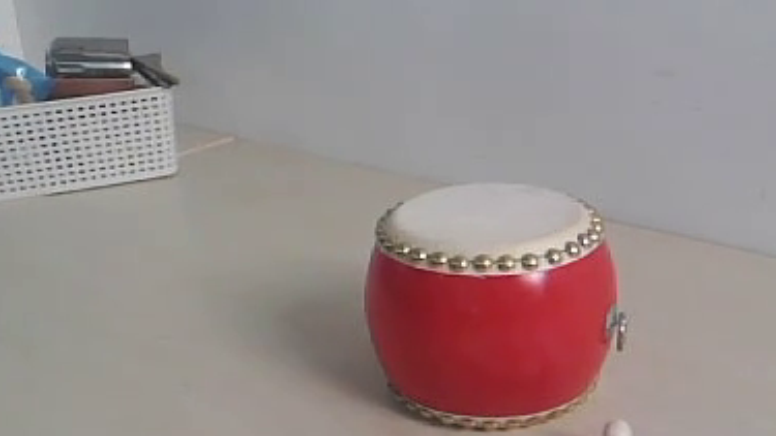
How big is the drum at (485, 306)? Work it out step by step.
Physical size ≈ 13.6 cm
Edge pixels: (370, 334), (616, 275)
Size in pixels = √((616 − 370)² + (334 − 275)²) = 253 px
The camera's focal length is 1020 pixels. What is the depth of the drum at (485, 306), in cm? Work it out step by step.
Distance = focal length × physical size ÷ size in pixels = 1020 × 13.6 ÷ 253 = 54.8 cm
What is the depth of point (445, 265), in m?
0.517
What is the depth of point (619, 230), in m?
0.808
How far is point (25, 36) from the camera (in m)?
1.450
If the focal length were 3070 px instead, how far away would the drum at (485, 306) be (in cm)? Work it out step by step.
Distance = focal length × physical size ÷ size in pixels = 3070 × 13.6 ÷ 253 = 165.0 cm
